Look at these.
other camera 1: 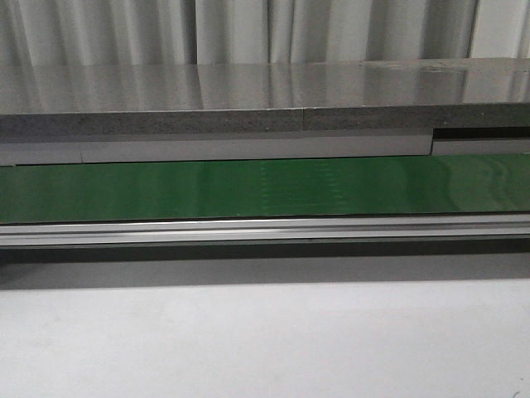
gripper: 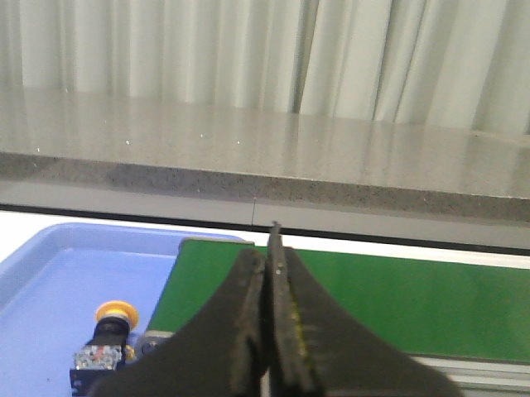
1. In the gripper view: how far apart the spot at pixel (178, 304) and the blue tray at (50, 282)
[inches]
8.0 inches
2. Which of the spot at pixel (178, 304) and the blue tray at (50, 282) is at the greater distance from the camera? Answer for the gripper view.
The blue tray at (50, 282)
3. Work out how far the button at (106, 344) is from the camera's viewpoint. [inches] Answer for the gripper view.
13.3 inches
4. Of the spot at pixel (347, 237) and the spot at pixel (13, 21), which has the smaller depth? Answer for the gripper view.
The spot at pixel (347, 237)
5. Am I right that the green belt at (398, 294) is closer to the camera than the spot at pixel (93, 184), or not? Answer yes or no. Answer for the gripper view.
Yes
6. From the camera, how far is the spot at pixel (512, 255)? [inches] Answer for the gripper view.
25.8 inches
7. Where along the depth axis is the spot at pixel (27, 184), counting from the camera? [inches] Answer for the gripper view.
23.8 inches
